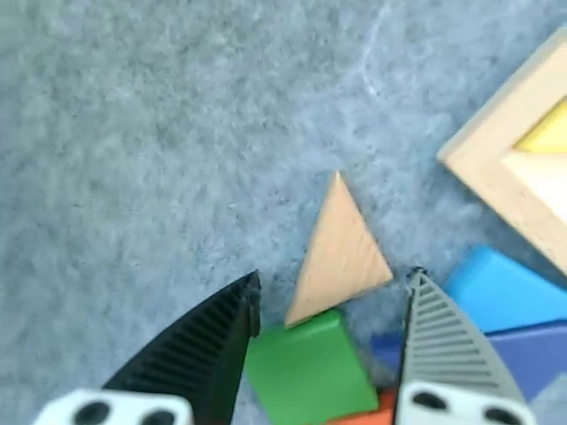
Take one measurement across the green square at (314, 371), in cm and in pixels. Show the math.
Physical size ≈ 3.6 cm
Opposite edges: (254, 390), (360, 357)
Apparent size = √((360 - 254)² + (390 - 357)²) = 111 px
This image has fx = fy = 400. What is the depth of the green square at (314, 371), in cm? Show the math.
Distance = focal length · physical size / apparent size = 400 · 3.6 / 111 = 13.0 cm
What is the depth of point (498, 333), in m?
0.112
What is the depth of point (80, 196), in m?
0.118
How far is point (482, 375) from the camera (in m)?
0.078
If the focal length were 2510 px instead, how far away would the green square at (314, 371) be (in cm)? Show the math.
Distance = focal length · physical size / apparent size = 2510 · 3.6 / 111 = 81.4 cm
